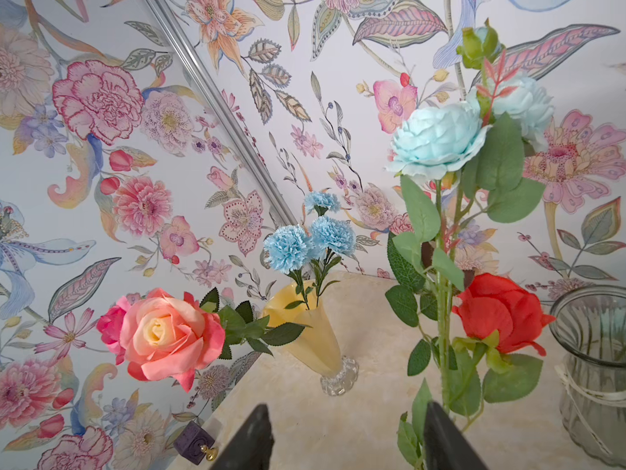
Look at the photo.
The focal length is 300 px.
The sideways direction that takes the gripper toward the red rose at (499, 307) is right.
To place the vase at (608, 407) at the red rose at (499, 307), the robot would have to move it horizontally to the left in the image.
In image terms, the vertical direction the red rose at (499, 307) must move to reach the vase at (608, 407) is down.
